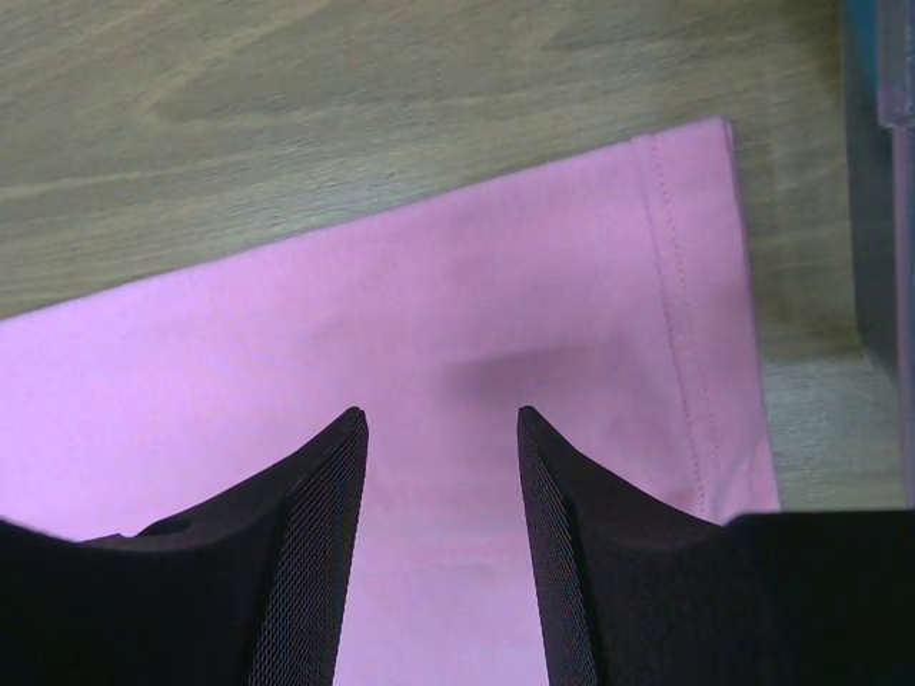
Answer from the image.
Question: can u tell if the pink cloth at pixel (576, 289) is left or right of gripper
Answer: right

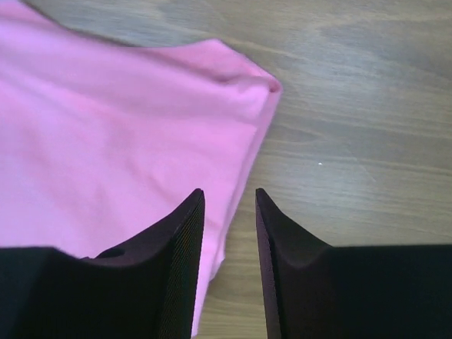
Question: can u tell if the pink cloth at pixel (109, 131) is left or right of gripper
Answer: left

